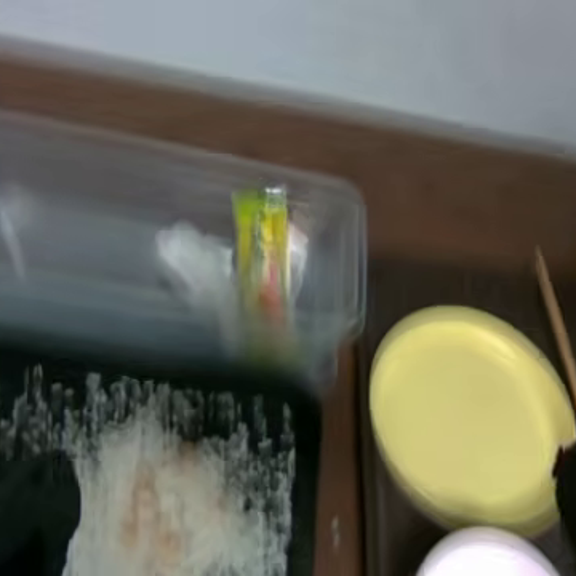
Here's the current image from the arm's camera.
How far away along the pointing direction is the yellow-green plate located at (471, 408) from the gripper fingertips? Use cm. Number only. 29
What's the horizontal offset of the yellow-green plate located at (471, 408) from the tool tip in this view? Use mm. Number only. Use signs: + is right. +136
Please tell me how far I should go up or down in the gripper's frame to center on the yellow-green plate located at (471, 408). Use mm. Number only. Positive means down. +218
